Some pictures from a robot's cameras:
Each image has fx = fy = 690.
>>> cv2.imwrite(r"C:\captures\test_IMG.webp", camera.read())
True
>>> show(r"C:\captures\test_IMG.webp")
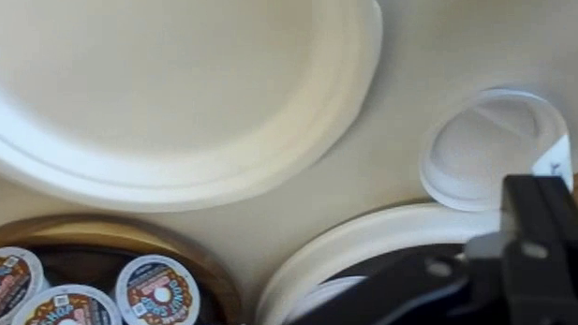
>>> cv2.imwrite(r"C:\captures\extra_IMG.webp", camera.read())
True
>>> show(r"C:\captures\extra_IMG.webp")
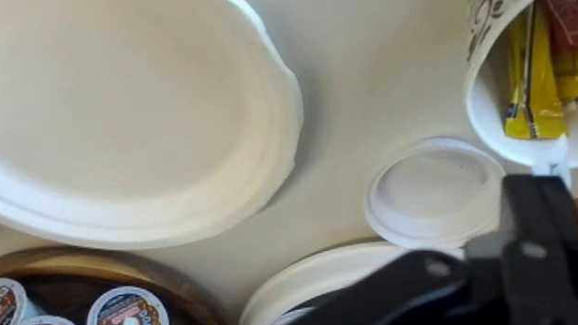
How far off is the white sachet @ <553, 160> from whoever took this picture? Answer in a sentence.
Its depth is about 26.5 cm.

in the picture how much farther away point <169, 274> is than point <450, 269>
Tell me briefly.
Just about 37.9 cm.

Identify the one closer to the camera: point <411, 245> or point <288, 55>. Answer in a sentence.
Point <288, 55> is in front.

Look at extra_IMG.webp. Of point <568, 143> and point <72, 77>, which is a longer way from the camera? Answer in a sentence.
It's point <72, 77>.

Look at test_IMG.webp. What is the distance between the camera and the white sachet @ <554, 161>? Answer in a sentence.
Its depth is about 41.3 cm.

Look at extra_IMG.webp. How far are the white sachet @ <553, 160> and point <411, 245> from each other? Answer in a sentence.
I get 19.5 cm.

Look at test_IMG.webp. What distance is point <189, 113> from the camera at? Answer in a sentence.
It's 38.2 cm away.

